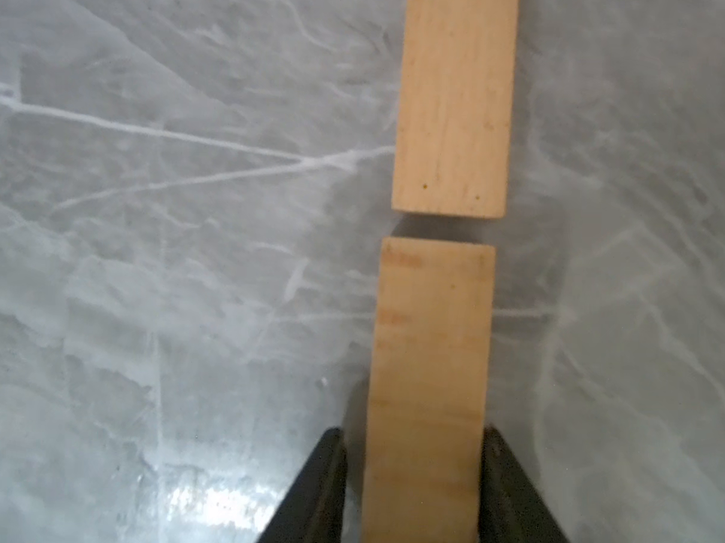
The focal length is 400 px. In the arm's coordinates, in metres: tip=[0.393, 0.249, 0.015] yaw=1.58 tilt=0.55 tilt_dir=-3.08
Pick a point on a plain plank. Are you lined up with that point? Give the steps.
Plain plank: pixel (426, 362)
Going straight down, the gripper lands at: (409, 451)
Gap right in the picture ≈ 0.004 m
Gap up in the picture ≈ 0.022 m
Picture right, in the arm's axes = (cos(yaw), sin(yaw)) = (cos(1.58), sin(1.58)) = (-0.009, 1.000)
Picture up, in the arm's axes = (-sin(yaw), cos(yaw)) = (-1.000, -0.009)
Move = gap right × picture right + gap up × picture up = 0.004 × (-0.009, 1.000) + 0.022 × (-1.000, -0.009) = (-0.022, 0.004) m
Target = tip + move = (0.393, 0.249) + (-0.022, 0.004) = (0.371, 0.253) m
Distance to move = √((-0.022)² + 0.004²) = 0.022 m
Lined up (within 0.02 m)? 0.022 ≥ 0.02, so no
